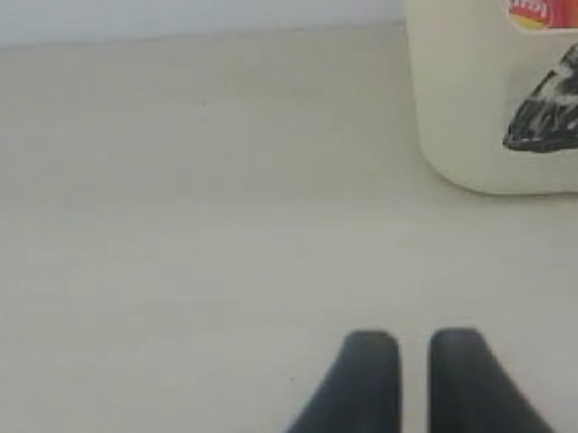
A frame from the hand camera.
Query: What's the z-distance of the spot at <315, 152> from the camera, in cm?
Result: Roughly 54.1 centimetres
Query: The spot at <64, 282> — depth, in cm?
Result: Roughly 46.5 centimetres
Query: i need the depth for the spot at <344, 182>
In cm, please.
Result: Roughly 51.2 centimetres
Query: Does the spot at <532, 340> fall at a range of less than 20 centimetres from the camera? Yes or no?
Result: No
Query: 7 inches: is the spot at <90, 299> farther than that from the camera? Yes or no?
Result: Yes
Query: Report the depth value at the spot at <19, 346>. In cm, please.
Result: Roughly 43.3 centimetres
